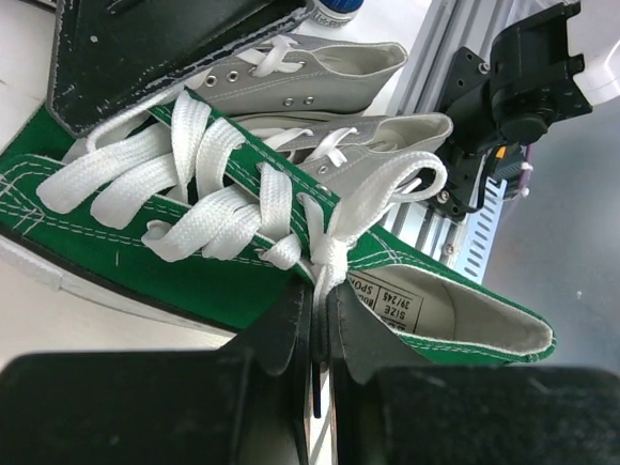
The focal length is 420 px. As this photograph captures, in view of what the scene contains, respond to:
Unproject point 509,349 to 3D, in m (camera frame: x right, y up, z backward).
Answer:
(0.078, -0.046, -0.162)

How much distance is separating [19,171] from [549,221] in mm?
516

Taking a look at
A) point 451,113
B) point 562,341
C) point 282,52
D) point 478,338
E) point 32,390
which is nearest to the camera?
point 32,390

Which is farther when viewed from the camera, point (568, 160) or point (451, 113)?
point (568, 160)

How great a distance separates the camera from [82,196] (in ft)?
0.432

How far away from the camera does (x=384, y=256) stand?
0.147 metres

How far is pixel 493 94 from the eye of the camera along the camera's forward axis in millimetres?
342

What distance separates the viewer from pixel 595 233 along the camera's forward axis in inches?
20.33

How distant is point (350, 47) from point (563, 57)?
0.159 m

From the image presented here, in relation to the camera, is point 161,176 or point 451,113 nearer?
point 161,176

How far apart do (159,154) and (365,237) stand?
7.4cm

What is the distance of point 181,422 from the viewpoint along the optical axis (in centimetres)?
3.1

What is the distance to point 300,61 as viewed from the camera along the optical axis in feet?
0.968

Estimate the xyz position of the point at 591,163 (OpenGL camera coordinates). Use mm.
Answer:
(371, 91, -536)

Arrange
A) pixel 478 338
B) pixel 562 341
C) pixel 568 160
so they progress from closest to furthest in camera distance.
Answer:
pixel 478 338
pixel 562 341
pixel 568 160

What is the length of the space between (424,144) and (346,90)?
0.263ft

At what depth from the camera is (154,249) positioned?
0.130 meters

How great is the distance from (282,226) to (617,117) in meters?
0.651

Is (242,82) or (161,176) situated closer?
(161,176)

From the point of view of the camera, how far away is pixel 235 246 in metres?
0.130

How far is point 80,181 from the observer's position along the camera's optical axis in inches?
5.05

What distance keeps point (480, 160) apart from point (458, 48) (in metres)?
0.138

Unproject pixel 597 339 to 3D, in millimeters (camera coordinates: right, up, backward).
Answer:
(341, -127, -486)
